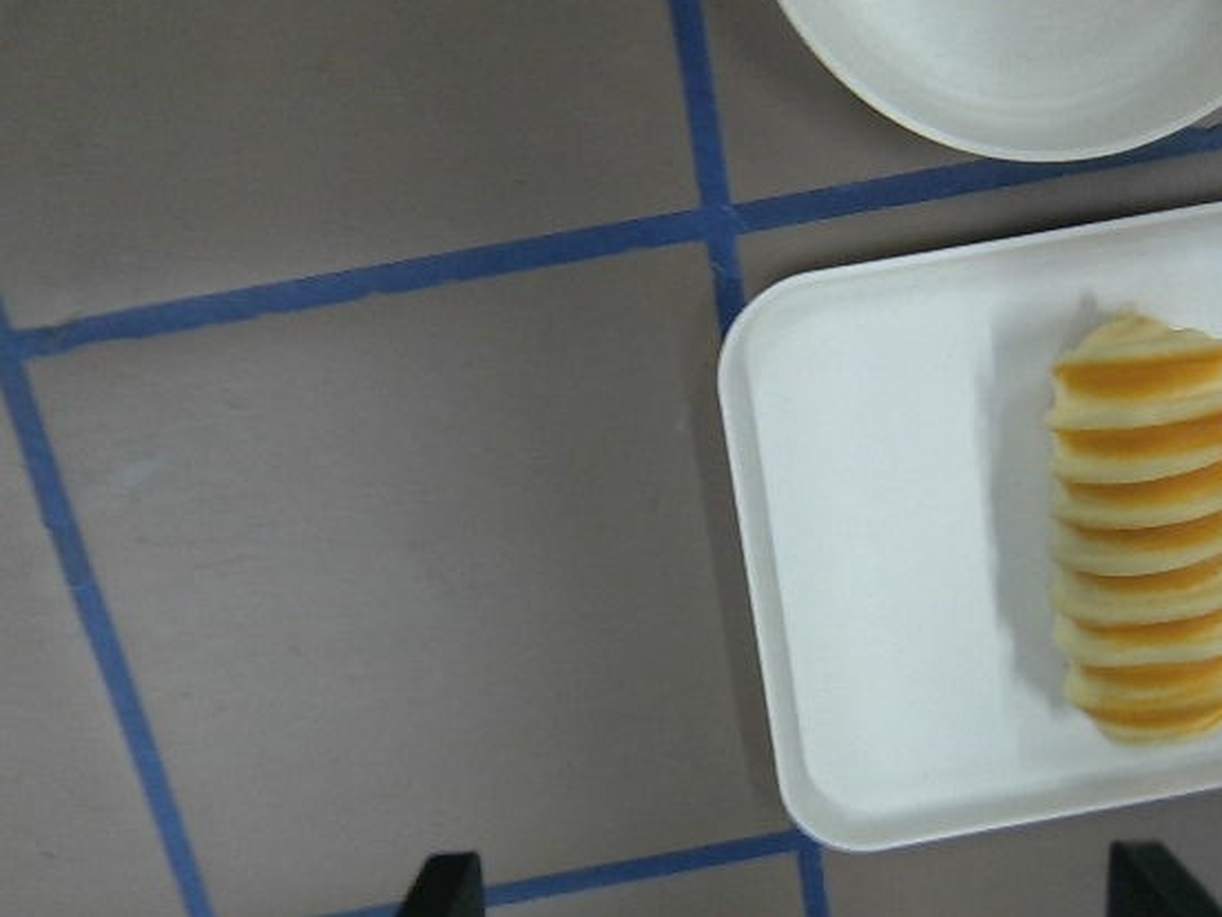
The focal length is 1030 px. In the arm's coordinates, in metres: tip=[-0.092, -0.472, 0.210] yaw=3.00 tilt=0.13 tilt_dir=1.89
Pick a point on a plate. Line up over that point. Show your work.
Plate: at (882, 384)
Spot straight below the gripper: (709, 524)
Offset right in the image ≈ 0.062 m
Offset up in the image ≈ 0.049 m
Image right, in the arm's axes = (cos(yaw), sin(yaw)) = (cos(3.00), sin(3.00)) = (-0.990, 0.141)
Image up, in the arm's axes = (-sin(yaw), cos(yaw)) = (-0.141, -0.990)
Move = offset right × image right + offset up × image up = 0.062 × (-0.990, 0.141) + 0.049 × (-0.141, -0.990) = (-0.068, -0.040) m
Goal = tip + move = (-0.092, -0.472) + (-0.068, -0.040) = (-0.160, -0.512) m
Length of the move = √((-0.068)² + (-0.040)²) = 0.079 m
Lined up before moving (within 0.02 m)? 0.079 ≥ 0.02, so no
